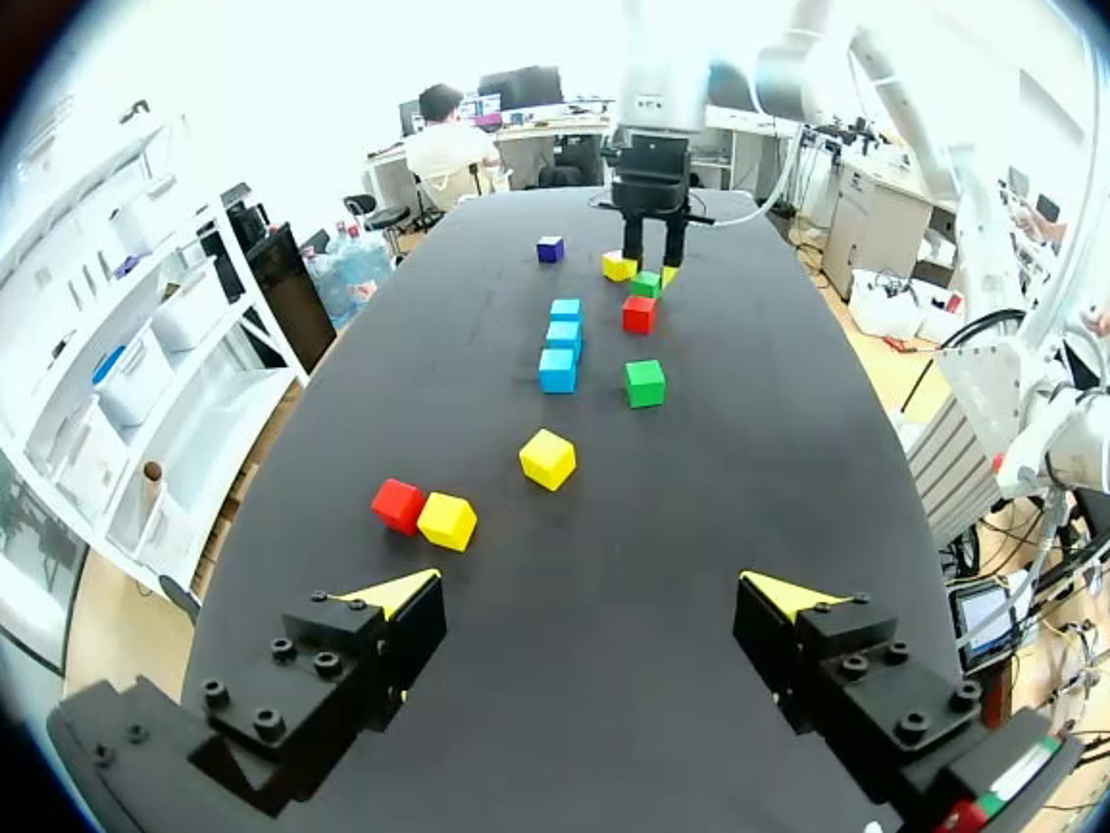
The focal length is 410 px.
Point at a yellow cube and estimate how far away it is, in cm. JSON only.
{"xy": [545, 458], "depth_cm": 30.5}
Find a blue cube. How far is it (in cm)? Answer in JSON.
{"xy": [558, 372], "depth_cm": 37.0}
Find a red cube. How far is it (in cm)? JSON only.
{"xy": [397, 503], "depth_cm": 28.3}
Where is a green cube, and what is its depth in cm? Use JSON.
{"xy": [643, 374], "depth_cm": 35.9}
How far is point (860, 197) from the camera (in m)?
1.451
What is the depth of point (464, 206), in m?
0.817
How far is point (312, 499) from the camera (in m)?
0.317
